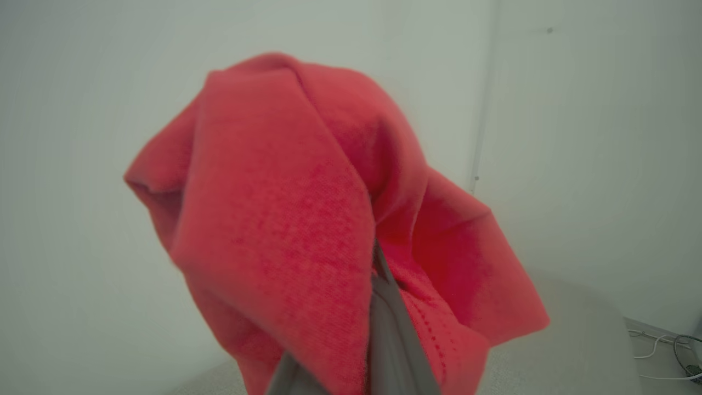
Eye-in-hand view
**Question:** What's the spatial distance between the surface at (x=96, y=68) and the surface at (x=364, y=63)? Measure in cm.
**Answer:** 42.7

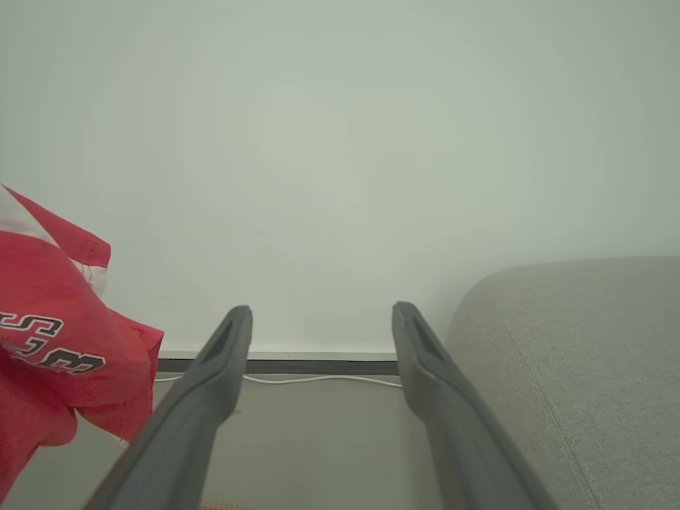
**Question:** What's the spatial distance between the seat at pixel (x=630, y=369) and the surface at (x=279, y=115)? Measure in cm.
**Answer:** 52.1

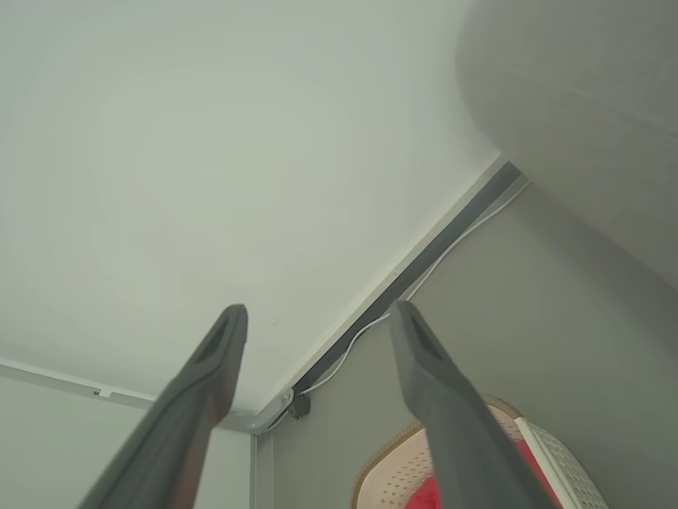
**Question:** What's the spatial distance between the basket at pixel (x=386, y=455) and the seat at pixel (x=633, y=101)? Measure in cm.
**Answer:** 46.7

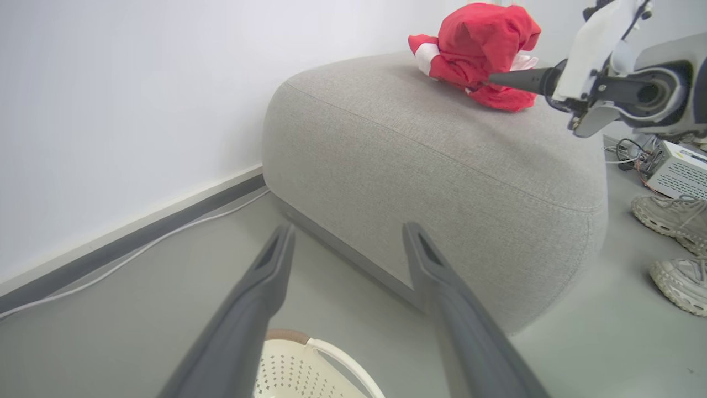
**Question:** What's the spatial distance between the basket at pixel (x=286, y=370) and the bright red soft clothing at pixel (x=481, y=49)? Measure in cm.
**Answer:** 49.8

